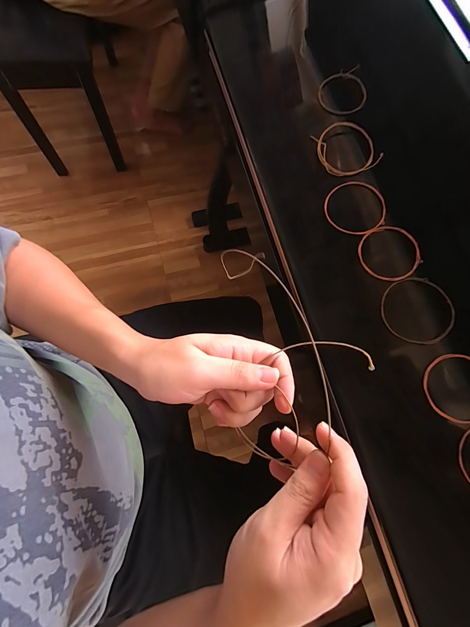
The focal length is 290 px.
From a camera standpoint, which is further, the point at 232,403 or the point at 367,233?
the point at 367,233

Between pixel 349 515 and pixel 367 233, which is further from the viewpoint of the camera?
pixel 367 233

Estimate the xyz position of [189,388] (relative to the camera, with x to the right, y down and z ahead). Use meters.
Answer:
(-0.031, 0.051, 0.196)

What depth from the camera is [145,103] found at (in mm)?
1293

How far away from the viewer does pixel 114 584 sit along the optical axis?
1.217 ft

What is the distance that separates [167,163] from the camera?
1.348m

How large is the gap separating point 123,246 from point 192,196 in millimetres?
378

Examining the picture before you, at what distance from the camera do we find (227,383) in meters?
0.198

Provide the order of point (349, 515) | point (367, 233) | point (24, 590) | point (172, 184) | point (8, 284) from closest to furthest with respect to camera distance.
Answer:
point (349, 515), point (24, 590), point (8, 284), point (367, 233), point (172, 184)

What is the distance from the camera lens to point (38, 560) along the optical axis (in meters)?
0.202

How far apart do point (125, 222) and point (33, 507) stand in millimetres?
1183

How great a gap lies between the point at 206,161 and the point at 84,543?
1400mm

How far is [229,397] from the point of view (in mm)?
213

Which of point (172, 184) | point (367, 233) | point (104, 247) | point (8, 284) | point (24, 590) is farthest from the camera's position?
point (172, 184)

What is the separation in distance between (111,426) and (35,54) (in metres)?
1.143

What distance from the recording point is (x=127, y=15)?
96.9 cm

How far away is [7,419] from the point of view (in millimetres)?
200

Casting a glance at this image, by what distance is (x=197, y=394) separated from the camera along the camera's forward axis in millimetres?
200

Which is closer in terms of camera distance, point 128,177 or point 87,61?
point 87,61

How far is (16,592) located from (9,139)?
1764mm

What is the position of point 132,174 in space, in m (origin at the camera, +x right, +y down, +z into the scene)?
(-0.464, -0.627, 1.302)

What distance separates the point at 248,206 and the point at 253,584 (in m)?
1.243

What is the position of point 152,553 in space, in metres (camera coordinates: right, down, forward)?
(-0.114, 0.329, 0.396)
